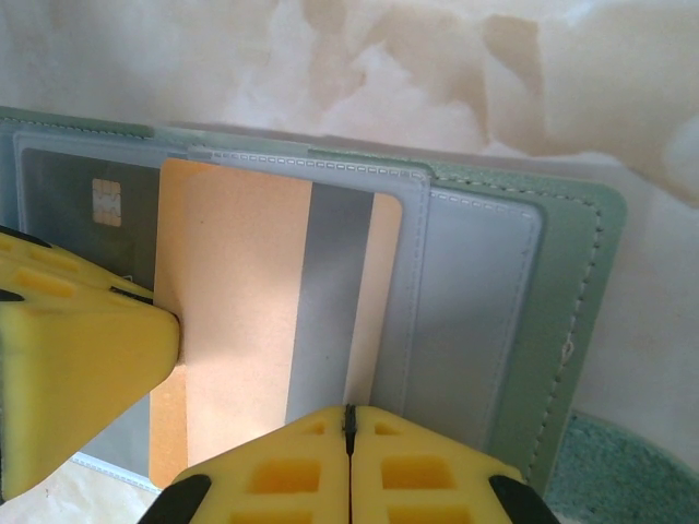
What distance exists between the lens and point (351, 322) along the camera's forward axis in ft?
0.292

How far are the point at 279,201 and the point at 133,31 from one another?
0.193 ft

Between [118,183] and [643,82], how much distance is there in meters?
0.110

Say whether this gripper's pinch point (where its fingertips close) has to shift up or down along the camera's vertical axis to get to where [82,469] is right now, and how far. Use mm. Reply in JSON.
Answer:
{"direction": "down", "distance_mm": 34}

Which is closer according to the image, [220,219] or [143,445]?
[220,219]

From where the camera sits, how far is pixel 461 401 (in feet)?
0.281

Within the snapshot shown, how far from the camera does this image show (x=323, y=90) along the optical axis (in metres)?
0.087

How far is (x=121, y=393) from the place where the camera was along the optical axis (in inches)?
3.46

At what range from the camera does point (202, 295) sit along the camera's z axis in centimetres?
10.0

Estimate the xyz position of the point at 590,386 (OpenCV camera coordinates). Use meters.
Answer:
(0.044, 0.022, 0.079)

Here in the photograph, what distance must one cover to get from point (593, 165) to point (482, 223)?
0.020m

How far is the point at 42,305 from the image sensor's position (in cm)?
7.2

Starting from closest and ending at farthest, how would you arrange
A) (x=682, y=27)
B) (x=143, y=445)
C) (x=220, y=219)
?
(x=682, y=27)
(x=220, y=219)
(x=143, y=445)

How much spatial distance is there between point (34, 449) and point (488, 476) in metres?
0.074

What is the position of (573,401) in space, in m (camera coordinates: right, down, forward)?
(0.042, 0.025, 0.080)

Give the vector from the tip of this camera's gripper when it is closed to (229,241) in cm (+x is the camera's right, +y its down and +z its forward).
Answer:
(-2.7, -4.1, 0.1)

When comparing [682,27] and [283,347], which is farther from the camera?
[283,347]

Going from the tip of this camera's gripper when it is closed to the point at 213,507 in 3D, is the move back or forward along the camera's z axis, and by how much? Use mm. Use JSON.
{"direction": "back", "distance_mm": 37}

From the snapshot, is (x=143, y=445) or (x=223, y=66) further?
(x=143, y=445)

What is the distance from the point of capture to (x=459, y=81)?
3.03 inches

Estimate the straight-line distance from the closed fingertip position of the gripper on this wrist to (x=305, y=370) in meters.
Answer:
0.016

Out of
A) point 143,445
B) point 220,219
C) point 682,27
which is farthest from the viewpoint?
point 143,445

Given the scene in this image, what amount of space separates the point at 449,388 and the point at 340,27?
0.244 ft

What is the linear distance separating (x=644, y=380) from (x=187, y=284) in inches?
3.74

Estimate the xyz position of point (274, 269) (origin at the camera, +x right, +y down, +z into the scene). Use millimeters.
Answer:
(-16, 1, 92)

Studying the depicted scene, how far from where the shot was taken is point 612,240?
0.073m

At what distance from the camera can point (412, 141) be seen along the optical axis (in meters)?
0.082
